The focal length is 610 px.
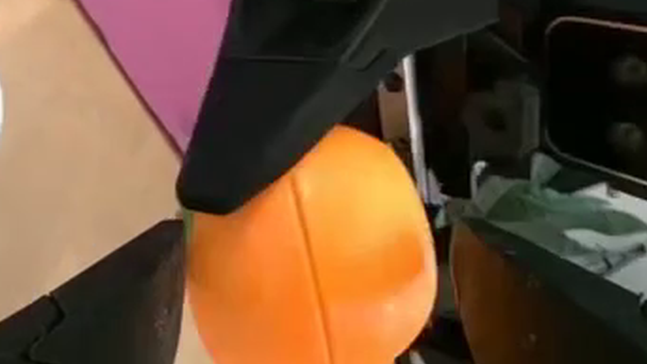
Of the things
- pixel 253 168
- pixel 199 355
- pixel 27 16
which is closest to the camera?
pixel 253 168

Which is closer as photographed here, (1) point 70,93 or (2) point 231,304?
(2) point 231,304

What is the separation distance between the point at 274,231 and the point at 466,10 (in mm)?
64

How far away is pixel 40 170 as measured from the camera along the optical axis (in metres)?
0.27

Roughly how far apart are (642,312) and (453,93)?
0.10 m

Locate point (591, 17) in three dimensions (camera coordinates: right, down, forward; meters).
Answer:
(0.065, -0.040, 0.155)

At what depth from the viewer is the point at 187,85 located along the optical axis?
0.42m

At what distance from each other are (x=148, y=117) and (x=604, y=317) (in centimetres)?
33.3

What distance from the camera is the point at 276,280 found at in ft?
0.36

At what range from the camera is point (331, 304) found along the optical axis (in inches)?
4.40

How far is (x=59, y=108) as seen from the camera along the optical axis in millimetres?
298

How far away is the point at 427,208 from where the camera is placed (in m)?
0.19

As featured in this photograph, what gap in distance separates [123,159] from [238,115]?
23.6cm

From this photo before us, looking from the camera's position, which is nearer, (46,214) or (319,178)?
(319,178)

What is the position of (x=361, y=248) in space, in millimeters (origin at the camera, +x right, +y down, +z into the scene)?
(6, 12, 113)

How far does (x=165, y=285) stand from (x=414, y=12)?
0.07 m

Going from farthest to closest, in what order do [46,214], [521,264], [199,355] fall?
[199,355] → [46,214] → [521,264]

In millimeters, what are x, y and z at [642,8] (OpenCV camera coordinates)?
(75, -41, 151)

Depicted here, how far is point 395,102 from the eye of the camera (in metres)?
0.17

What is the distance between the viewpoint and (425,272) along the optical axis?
0.12 meters

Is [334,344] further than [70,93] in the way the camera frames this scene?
No

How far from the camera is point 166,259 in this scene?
0.09 meters

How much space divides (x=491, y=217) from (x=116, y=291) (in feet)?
1.79
